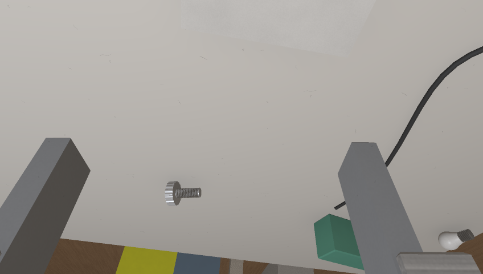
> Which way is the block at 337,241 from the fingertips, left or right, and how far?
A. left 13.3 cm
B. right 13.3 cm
B.
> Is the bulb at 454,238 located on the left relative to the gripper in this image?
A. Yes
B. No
B.
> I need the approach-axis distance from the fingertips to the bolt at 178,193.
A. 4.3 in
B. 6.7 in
A.
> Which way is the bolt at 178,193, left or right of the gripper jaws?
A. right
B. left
B.
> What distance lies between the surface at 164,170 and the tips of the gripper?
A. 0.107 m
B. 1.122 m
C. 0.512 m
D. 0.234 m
D.
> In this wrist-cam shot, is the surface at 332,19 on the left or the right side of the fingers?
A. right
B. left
A.
